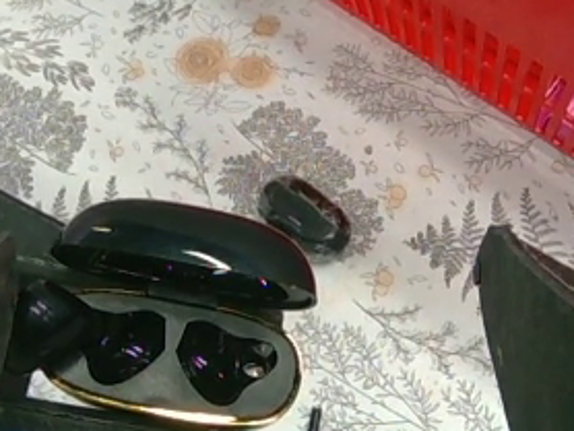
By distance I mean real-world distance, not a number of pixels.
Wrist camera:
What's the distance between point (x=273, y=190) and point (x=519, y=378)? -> 41.5cm
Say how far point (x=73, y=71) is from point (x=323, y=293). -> 26.0cm
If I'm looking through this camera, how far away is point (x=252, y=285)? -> 16.1cm
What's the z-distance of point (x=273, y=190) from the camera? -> 54.2cm
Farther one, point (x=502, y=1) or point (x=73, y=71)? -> point (x=73, y=71)
